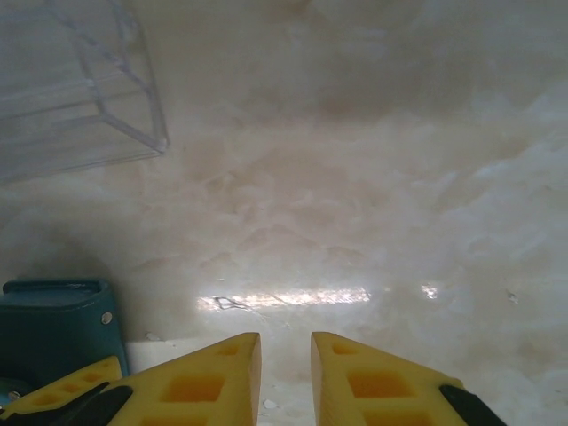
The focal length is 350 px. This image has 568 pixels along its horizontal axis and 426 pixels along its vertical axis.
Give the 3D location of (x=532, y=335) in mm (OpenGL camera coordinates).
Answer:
(134, -64, -187)

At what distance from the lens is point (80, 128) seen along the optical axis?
17.7 cm

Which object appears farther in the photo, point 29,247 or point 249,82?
point 29,247

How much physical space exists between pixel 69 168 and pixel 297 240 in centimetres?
12.7

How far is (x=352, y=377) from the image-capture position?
0.228 ft

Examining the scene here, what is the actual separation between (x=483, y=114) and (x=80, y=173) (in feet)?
0.665

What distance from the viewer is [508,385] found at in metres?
0.196

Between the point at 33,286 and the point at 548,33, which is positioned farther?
the point at 33,286

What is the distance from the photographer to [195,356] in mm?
76

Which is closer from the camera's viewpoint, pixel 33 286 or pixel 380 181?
pixel 380 181

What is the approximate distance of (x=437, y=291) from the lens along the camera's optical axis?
0.185m

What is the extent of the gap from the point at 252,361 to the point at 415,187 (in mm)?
127

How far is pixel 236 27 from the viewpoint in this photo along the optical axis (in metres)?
0.158

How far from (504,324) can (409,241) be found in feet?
0.234

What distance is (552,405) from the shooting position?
0.197m

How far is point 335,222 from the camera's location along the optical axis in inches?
7.05

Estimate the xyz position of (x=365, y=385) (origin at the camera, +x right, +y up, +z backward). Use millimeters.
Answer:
(17, -35, -71)
